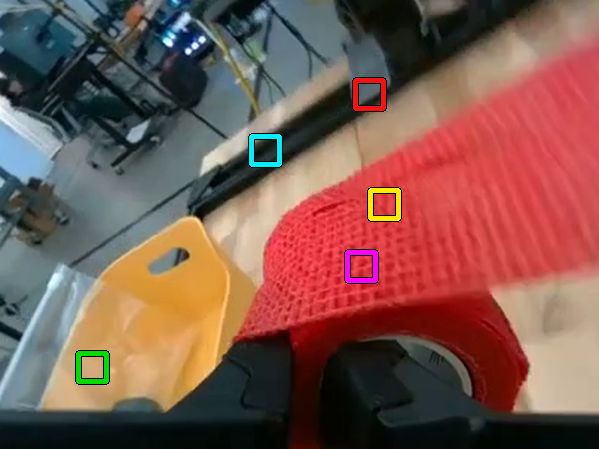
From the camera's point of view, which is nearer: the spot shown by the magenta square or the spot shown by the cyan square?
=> spot shown by the magenta square
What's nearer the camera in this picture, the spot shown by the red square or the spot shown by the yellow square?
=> spot shown by the yellow square
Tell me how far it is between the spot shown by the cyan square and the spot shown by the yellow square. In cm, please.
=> 57.9
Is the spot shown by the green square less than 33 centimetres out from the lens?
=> no
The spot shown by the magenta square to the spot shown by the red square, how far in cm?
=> 51.9
